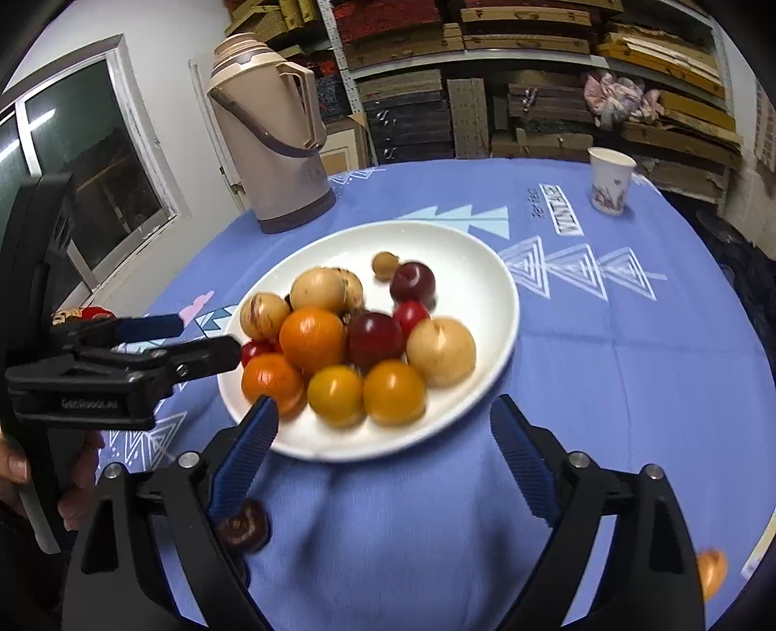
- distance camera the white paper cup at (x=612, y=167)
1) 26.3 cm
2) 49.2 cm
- 1
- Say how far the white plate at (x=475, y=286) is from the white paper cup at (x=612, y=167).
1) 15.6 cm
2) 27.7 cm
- 2
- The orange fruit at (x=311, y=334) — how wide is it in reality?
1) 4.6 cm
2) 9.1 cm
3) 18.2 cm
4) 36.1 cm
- 1
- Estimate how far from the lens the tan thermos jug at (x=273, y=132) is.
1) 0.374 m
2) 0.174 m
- 1
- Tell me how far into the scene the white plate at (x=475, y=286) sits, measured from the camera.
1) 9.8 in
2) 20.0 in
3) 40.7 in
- 1
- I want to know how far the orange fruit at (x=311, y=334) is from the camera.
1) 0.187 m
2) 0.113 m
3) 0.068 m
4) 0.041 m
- 1
